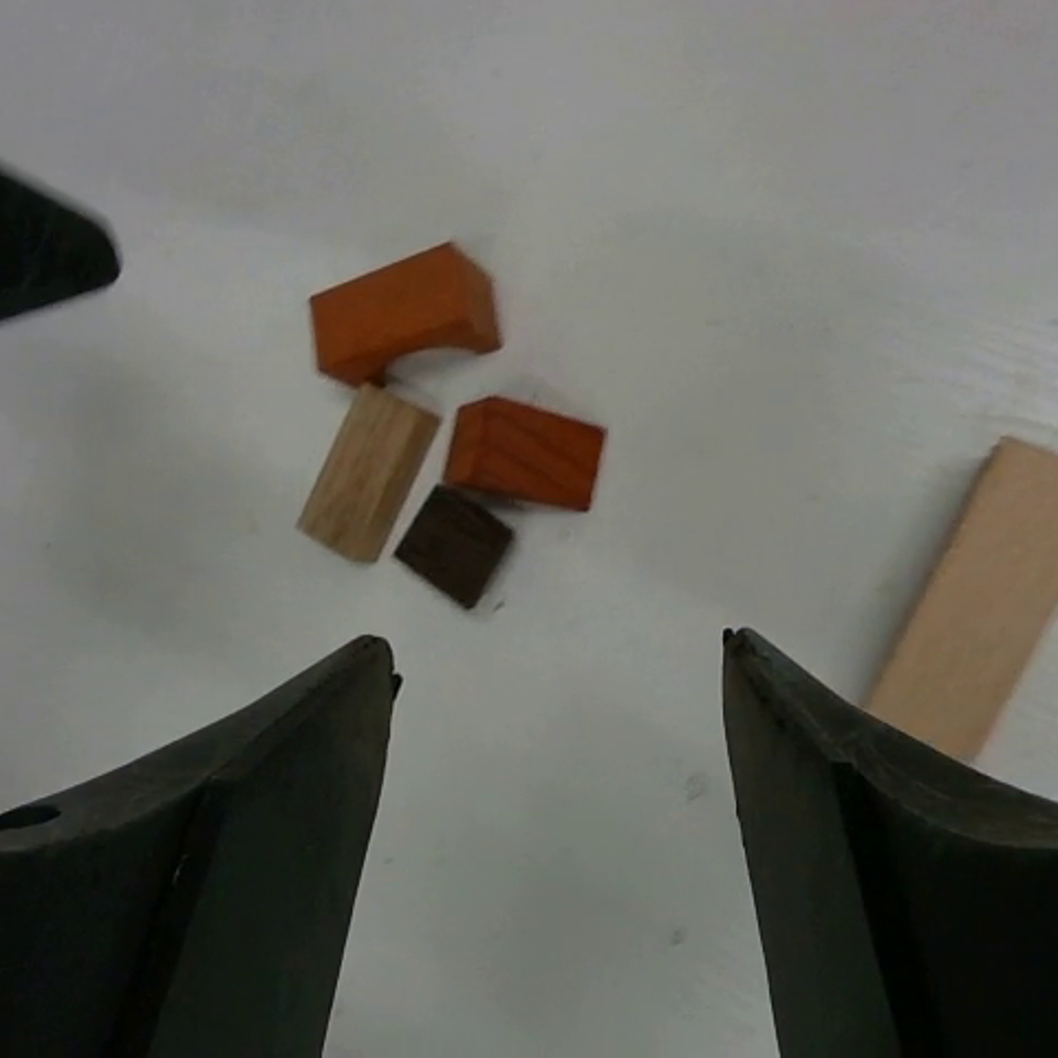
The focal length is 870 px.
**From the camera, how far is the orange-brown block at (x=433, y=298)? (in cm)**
29.0 cm

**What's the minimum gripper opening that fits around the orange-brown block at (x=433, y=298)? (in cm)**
3.1 cm

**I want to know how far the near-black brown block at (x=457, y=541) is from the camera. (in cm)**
29.0 cm

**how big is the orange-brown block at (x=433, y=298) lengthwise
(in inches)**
2.5 in

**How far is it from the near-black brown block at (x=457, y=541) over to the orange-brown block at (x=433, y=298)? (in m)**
0.081 m

